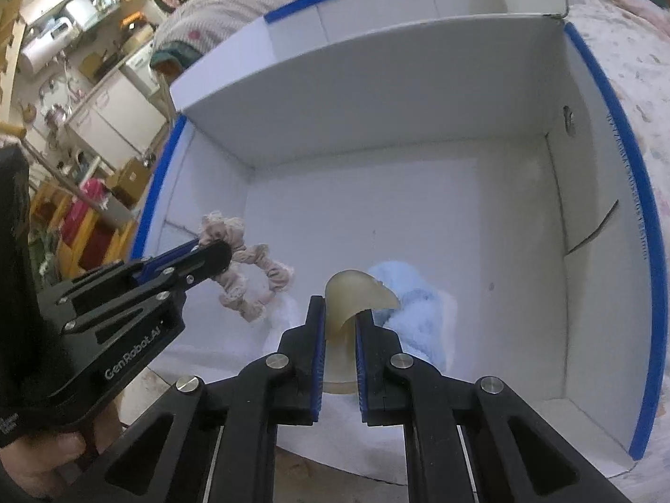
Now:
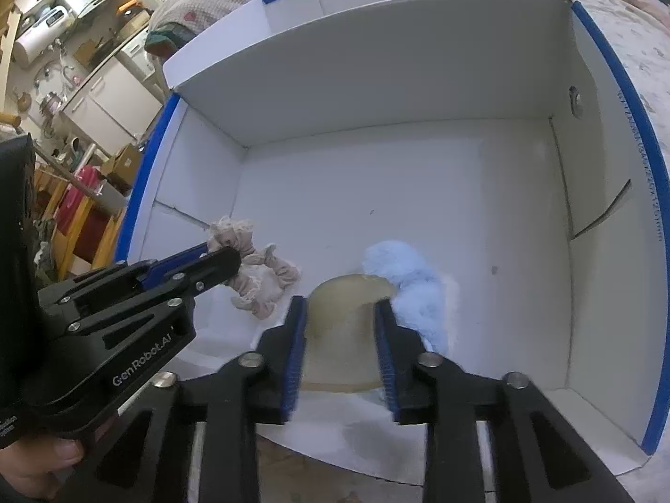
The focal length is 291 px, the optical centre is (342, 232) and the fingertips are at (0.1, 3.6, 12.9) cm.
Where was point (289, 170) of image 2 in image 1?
[295, 191]
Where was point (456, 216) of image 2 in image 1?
[453, 236]
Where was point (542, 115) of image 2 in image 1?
[538, 133]
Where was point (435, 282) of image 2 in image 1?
[433, 300]
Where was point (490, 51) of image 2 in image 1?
[485, 74]
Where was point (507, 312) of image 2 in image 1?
[503, 327]
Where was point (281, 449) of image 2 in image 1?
[291, 457]
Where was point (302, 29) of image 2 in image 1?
[305, 56]
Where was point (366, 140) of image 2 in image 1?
[367, 162]
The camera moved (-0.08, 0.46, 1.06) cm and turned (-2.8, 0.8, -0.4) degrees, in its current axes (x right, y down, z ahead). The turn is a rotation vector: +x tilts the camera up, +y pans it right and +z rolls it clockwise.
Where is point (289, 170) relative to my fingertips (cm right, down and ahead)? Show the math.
Match in image 1: (295, 191)
Lens distortion: small
With the camera's turn undone = (295, 191) rotated by (2.8, -0.8, 0.4) degrees = (291, 176)
Disparity in y = 176 - 170 = 6 px, too small to triangulate
Depth by eye ~ 28.8 cm
Right of the camera ~ -5.4 cm
Down from the camera ~ -6.4 cm
Offset = (right, down, depth) - fingertips = (-5.4, -6.4, 28.8) - (0.1, 3.6, 12.9) = (-5.5, -10.0, 15.9) cm
If I closed now, would that point be between the fingertips? no
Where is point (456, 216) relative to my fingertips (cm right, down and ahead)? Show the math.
Match in image 1: (453, 236)
Lens distortion: small
With the camera's turn undone = (453, 236) rotated by (2.8, -0.8, 0.4) degrees = (448, 223)
Disparity in x = 448 - 456 = -8 px, too small to triangulate
Depth by eye ~ 20.5 cm
Right of the camera ~ 8.5 cm
Down from the camera ~ -1.2 cm
Offset = (right, down, depth) - fingertips = (8.5, -1.2, 20.5) - (0.1, 3.6, 12.9) = (8.4, -4.8, 7.6) cm
If I closed now, would that point be between the fingertips? no
